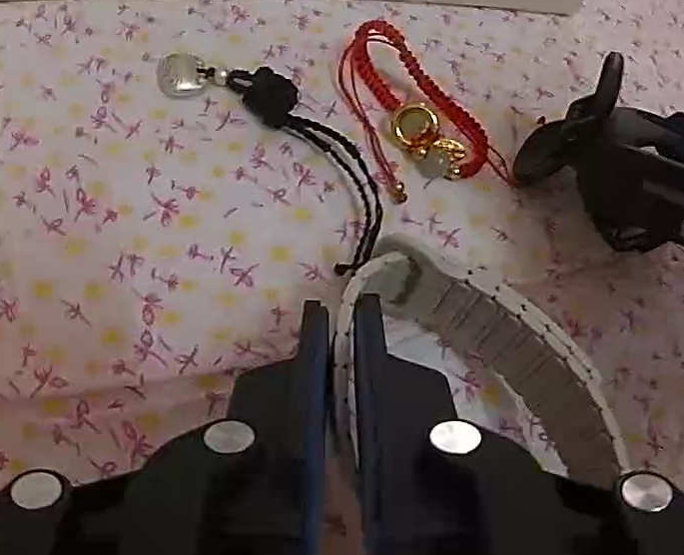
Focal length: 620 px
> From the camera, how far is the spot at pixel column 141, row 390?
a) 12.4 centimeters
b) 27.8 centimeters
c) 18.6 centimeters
a)
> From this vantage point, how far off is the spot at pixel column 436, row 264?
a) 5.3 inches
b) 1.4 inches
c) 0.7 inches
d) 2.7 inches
a)
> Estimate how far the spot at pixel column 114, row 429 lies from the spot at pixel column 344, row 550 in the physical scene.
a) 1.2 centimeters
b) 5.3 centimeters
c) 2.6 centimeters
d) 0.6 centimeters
b)
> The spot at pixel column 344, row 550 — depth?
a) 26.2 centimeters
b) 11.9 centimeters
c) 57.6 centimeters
b)
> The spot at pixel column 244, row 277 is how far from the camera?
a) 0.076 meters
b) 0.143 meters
b)
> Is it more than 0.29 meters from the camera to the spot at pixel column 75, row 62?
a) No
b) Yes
a)
